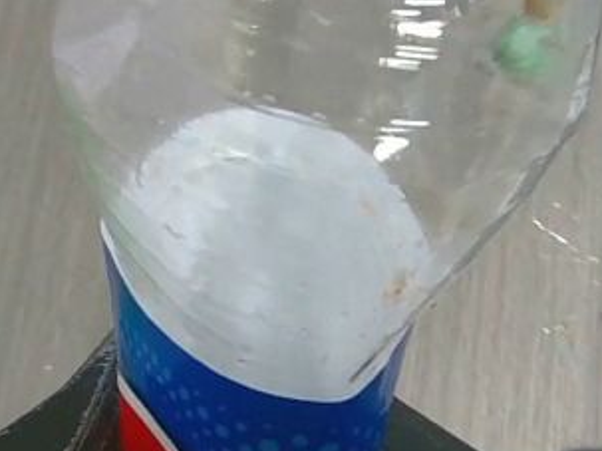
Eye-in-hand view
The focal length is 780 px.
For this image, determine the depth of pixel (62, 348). Around 0.313 m.
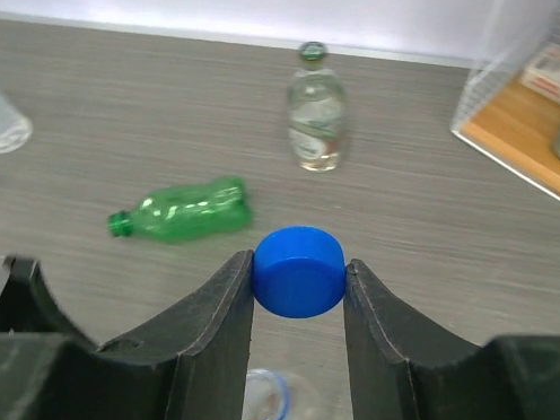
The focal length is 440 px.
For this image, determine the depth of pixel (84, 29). Around 0.760 m.
